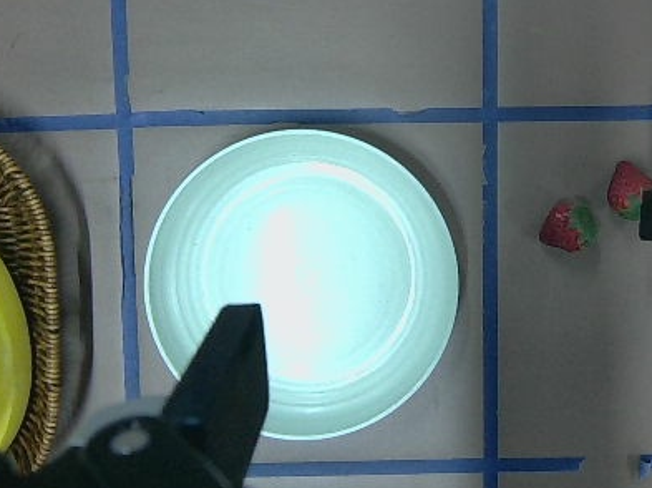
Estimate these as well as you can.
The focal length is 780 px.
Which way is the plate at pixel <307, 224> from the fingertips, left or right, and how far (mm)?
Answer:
106 mm to the left
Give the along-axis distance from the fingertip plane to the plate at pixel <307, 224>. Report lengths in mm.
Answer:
Roughly 331 mm
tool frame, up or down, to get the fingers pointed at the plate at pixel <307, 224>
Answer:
Down
